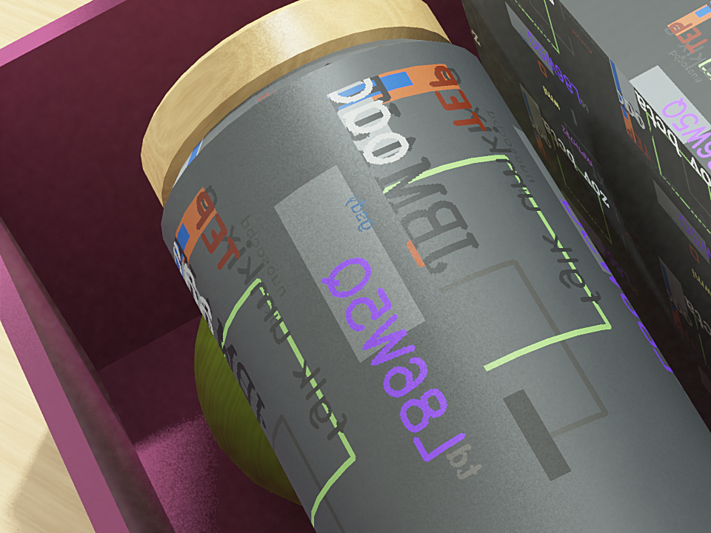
Question: Would you say the jar near <413, 289> is behind the spot at <492, 52>, depth-wise, from the camera's view?
Answer: Nope.

Question: The spot at <359, 474> and the spot at <257, 440>: which of them is farther from the lens?
Answer: the spot at <257, 440>

Question: Which one is closer up, the spot at <200, 141> or the spot at <60, 7>?
Answer: The spot at <200, 141>.

Question: What's the camera's distance to the spot at <683, 89>?
Answer: It's about 40 cm away.

Question: how far away is the spot at <60, 7> from the jar near <413, 289>
Answer: Close to 34 cm.

Question: The spot at <315, 385> is how far from the camera?
Answer: Roughly 41 cm.

Question: Measure how far the spot at <683, 89> and the spot at <200, 141> are from each other.
Answer: Approximately 10 cm.

